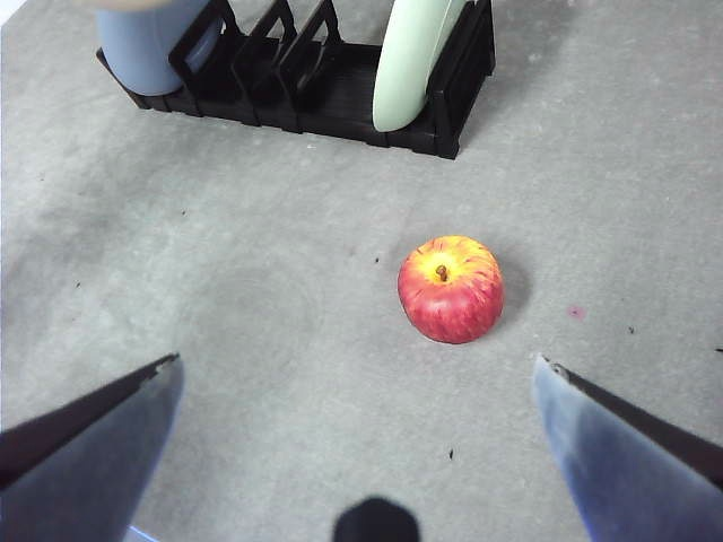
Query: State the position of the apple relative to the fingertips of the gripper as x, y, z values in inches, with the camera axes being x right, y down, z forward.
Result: (2.0, -0.6, 7.6)
